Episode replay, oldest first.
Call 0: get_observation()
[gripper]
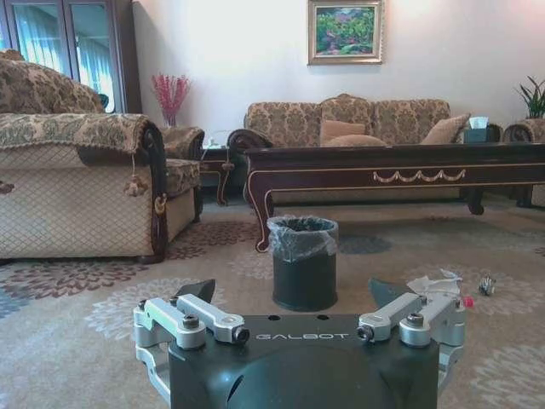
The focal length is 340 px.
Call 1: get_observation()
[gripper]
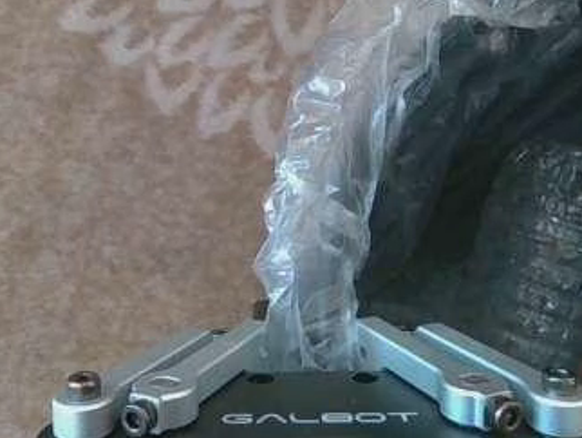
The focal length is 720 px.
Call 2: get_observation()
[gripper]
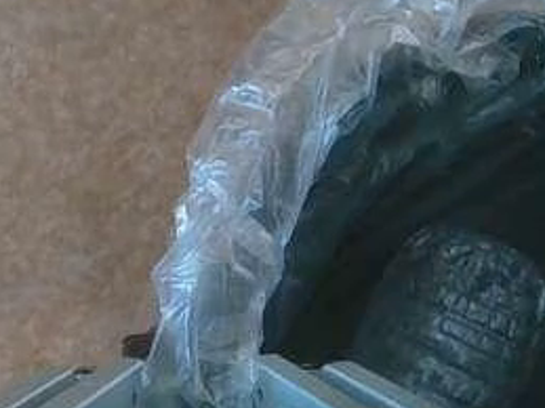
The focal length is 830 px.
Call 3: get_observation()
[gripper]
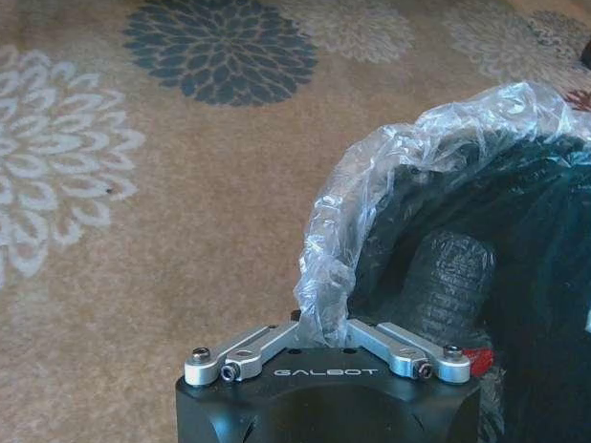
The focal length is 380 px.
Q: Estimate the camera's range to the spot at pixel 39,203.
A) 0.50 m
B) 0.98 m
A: A
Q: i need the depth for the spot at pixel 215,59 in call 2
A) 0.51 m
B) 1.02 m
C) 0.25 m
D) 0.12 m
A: A
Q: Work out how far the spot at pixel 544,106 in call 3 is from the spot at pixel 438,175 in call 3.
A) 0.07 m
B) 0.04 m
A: A
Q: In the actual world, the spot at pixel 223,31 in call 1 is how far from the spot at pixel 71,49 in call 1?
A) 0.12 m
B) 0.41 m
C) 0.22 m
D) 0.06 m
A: A
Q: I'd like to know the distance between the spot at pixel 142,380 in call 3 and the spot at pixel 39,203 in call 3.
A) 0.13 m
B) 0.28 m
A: B
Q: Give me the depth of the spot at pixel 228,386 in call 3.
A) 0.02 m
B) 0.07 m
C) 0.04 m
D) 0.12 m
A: D
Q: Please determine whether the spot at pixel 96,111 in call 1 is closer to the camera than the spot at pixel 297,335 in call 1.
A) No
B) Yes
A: A
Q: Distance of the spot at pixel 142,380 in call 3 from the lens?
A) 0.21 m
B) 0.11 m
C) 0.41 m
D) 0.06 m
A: C
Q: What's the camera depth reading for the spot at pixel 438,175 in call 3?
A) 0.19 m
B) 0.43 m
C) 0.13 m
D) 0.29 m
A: A
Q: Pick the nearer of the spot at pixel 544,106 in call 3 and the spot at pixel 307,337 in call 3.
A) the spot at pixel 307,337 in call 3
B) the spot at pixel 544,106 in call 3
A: A
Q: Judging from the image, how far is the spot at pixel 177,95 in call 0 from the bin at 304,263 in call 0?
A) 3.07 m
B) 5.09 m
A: A
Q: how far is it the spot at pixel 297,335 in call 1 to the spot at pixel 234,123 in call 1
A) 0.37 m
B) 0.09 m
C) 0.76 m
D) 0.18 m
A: A
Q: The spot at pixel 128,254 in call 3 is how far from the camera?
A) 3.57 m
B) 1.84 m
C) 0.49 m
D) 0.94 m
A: C
